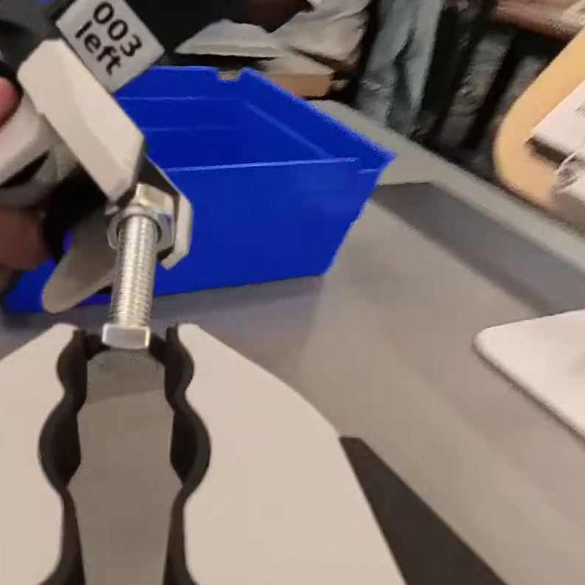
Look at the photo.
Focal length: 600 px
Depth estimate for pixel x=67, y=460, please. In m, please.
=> 0.093
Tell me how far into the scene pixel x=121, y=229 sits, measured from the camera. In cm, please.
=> 14.4
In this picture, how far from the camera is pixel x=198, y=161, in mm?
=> 611
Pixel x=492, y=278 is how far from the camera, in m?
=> 0.591
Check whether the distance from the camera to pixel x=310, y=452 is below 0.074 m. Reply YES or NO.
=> NO
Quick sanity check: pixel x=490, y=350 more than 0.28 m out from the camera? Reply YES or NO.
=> YES
